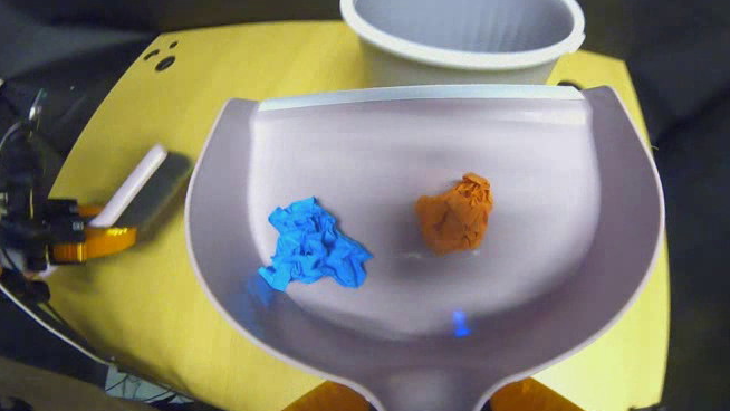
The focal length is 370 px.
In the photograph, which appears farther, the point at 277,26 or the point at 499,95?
the point at 277,26

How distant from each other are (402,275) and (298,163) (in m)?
0.083

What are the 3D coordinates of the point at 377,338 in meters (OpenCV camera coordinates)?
(0.004, 0.066, 0.146)

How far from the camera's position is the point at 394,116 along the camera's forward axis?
0.556 ft

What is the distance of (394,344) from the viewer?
14.2 cm

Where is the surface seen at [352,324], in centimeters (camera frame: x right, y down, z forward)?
(-0.7, 6.0, 15.3)

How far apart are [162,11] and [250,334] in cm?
86.1

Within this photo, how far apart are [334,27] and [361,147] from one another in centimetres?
62.1

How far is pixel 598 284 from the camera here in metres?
0.118

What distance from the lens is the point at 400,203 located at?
16.9cm

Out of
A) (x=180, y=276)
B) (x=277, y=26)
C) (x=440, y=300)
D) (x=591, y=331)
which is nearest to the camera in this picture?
(x=591, y=331)

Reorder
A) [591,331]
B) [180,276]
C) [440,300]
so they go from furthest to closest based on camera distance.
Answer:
[180,276], [440,300], [591,331]

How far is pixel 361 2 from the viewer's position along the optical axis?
33.7 centimetres

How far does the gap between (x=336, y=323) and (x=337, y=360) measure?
0.094 ft

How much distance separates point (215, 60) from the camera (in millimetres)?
666

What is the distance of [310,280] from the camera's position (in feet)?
0.536

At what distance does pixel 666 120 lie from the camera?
57.8 cm

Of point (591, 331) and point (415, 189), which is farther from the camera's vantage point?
point (415, 189)

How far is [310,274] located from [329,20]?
0.695 m

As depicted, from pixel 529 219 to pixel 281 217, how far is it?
12.0 cm

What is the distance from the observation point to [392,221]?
0.168 meters

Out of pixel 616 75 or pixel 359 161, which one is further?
pixel 616 75

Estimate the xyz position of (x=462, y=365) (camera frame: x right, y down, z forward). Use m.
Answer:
(0.035, 0.069, 0.119)
